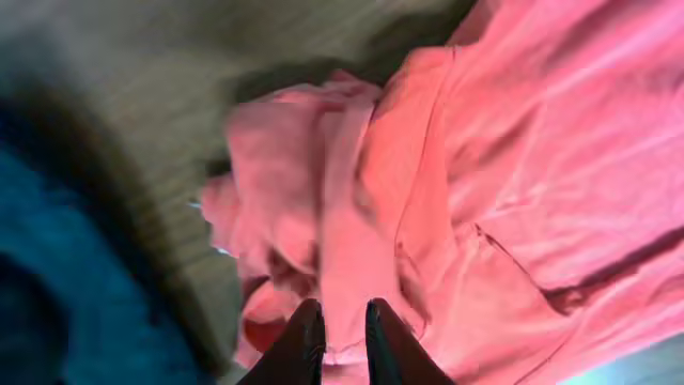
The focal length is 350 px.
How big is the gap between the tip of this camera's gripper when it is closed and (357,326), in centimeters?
12.2

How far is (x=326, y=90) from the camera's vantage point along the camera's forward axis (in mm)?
203

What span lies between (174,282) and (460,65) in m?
0.24

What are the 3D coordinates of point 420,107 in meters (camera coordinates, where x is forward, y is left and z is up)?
(0.190, -0.041, 0.047)

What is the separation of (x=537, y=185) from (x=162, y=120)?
0.25 m

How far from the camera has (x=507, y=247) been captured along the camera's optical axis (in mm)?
243

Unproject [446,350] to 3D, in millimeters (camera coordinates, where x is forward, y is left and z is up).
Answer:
(261, -77, -118)

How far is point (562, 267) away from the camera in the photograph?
0.811 ft

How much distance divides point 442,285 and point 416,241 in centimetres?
4.6

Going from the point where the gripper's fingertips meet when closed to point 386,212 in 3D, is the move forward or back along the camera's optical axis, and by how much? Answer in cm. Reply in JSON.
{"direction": "forward", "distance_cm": 10.2}

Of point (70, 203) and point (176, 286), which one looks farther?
point (176, 286)

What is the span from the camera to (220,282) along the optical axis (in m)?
0.25

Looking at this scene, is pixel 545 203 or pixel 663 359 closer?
pixel 545 203

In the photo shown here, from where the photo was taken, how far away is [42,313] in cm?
17.4

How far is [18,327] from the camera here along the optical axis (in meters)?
0.16

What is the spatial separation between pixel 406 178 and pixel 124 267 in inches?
6.51

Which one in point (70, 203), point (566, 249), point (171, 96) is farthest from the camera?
point (566, 249)

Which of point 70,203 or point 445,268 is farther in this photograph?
point 445,268

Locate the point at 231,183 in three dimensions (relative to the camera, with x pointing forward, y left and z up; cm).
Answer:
(20.4, 6.7, 0.6)

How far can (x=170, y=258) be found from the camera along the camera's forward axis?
9.66 inches

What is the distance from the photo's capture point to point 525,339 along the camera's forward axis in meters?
0.26

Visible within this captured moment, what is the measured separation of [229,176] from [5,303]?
0.12 m

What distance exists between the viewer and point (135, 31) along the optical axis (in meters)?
0.21

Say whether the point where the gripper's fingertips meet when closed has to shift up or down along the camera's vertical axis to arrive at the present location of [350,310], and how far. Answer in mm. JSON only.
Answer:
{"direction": "down", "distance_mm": 35}

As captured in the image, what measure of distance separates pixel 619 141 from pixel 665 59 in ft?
0.18

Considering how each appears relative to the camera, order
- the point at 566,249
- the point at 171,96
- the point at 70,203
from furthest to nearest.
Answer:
the point at 566,249
the point at 171,96
the point at 70,203

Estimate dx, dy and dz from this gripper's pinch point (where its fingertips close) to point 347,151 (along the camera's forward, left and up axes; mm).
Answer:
(87, -3, 56)
